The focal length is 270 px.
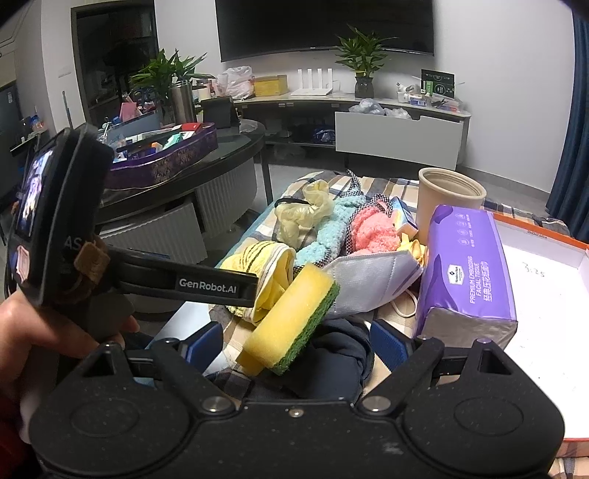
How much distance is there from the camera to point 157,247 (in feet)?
1.731

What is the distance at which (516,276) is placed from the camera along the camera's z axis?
0.949 feet

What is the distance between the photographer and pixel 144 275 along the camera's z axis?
126 millimetres

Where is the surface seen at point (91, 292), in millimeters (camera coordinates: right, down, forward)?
(-112, 19, 119)

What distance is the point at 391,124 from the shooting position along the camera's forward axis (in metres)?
1.108

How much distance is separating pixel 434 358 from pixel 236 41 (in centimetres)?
211.0

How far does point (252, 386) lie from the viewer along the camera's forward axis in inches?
8.81

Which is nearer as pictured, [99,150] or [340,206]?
[99,150]

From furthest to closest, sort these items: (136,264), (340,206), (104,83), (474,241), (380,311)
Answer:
(104,83)
(340,206)
(380,311)
(474,241)
(136,264)

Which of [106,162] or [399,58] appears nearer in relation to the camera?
[106,162]

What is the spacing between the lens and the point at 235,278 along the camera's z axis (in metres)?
0.161

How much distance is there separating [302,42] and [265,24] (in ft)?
0.993

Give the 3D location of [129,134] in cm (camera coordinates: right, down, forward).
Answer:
(-46.1, -33.7, 59.8)

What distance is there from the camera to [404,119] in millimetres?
1064

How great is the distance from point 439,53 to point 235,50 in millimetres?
1343

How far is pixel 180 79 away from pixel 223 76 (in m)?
0.784

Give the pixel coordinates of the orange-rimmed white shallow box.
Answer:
[544, 294]

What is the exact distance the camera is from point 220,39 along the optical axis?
1.461m
